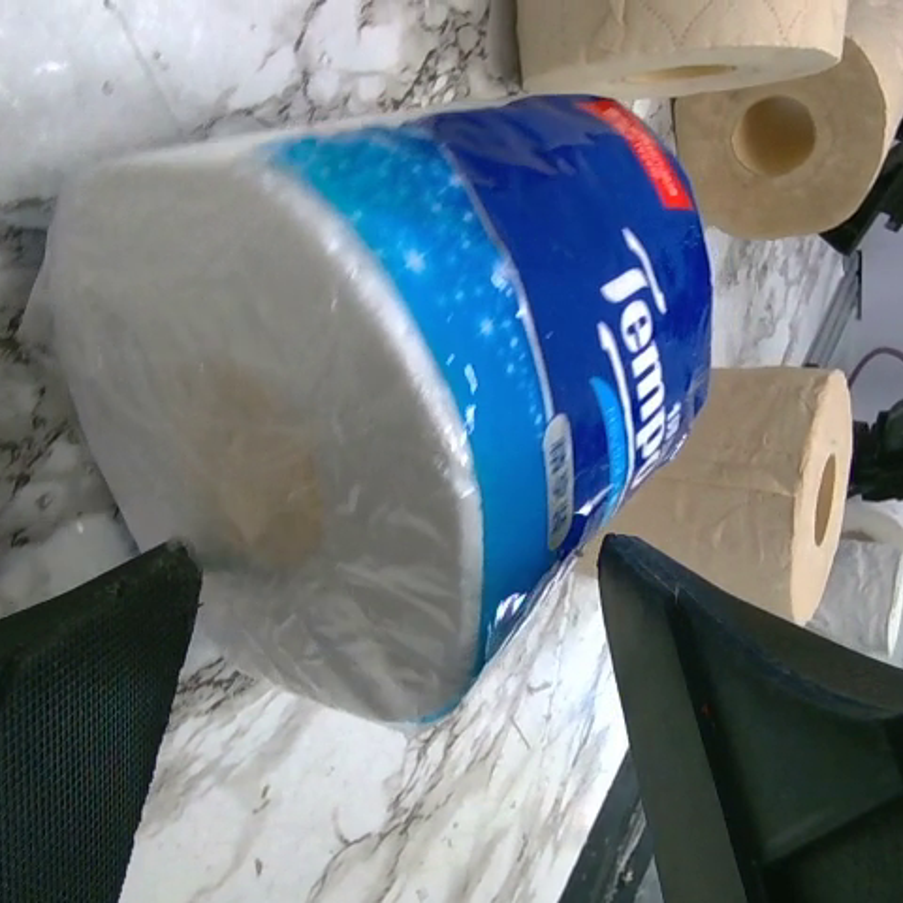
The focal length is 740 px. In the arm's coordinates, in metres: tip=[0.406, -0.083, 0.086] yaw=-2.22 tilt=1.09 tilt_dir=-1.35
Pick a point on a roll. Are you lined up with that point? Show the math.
Roll: pixel (619, 47)
Going straight down, the gripper lands at: (203, 513)
Error right in the image ≈ 0.113 m
Error up in the image ≈ 0.134 m
Image right, in the arm's axes = (cos(yaw), sin(yaw)) = (cos(-2.22), sin(-2.22)) = (-0.605, -0.797)
Image up, in the arm's axes = (-sin(yaw), cos(yaw)) = (0.797, -0.605)
Move = error right × image right + error up × image up = 0.113 × (-0.605, -0.797) + 0.134 × (0.797, -0.605) = (0.038, -0.171) m
Target = tip + move = (0.406, -0.083) + (0.038, -0.171) = (0.444, -0.254) m
Length of the move = √(0.038² + (-0.171)²) = 0.175 m
Lined up (within 0.02 m)? 0.175 ≥ 0.02, so no
